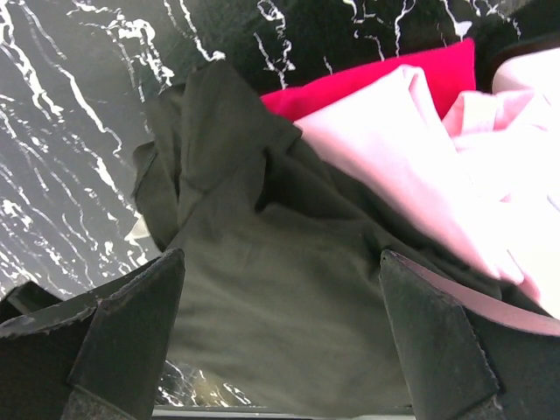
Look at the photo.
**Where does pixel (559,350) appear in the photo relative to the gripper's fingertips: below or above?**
below

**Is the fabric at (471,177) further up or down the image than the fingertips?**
up

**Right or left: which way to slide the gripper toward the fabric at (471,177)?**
right

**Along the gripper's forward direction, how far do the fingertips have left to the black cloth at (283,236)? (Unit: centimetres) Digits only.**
0.7

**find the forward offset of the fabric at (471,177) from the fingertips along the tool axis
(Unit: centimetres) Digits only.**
2.9

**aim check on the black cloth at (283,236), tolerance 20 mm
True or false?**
true

